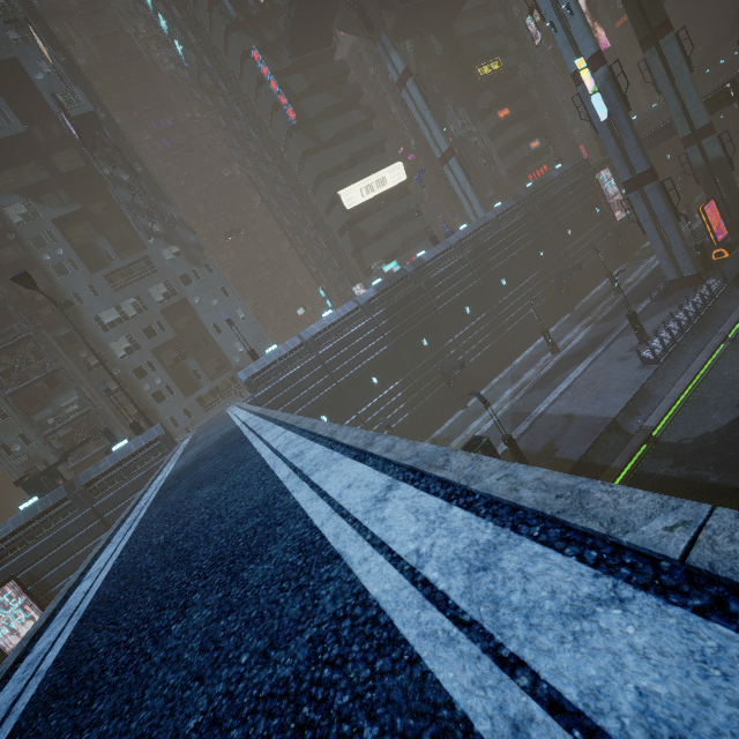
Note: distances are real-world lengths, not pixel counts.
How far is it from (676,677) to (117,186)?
46.8 meters

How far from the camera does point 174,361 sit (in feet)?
132

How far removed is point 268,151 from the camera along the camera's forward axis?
4912 cm

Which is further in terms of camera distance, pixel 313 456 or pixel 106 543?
pixel 106 543

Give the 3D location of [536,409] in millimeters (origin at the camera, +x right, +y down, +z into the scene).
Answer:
(12298, 2936, 27234)

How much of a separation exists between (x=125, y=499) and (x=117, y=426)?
44.8 feet

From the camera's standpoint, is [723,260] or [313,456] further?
[723,260]

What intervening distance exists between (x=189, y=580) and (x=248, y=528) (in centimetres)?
67

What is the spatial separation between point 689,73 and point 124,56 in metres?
77.4

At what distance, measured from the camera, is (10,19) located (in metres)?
32.6

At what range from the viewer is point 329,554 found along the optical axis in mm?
2564

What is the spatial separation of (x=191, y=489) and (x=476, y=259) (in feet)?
115

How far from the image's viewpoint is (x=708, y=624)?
3.64ft

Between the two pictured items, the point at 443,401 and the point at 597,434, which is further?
the point at 443,401

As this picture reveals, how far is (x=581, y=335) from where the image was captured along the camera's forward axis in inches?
1344

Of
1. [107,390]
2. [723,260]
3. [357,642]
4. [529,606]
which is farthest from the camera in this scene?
[723,260]

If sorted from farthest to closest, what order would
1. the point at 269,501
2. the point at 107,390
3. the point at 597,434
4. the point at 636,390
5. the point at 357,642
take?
1. the point at 107,390
2. the point at 636,390
3. the point at 597,434
4. the point at 269,501
5. the point at 357,642

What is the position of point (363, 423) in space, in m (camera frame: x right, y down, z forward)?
(-0.54, 4.58, 31.48)

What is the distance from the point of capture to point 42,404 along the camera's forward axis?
3544 cm

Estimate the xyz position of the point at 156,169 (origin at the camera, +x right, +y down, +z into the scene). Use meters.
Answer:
(-35.67, -33.55, 61.88)

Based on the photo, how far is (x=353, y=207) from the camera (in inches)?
1747

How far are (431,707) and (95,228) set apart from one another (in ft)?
161

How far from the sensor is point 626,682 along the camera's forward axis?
1073 mm
